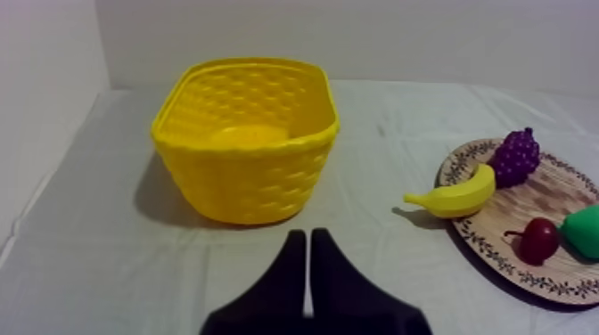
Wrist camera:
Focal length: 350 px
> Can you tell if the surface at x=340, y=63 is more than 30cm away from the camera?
yes
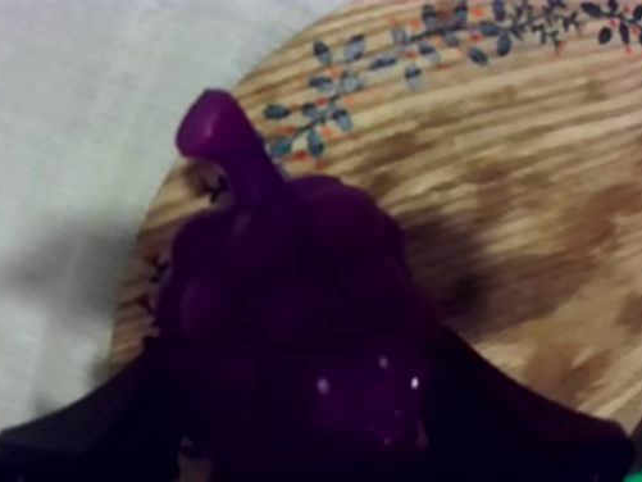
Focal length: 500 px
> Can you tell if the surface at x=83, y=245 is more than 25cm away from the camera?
no
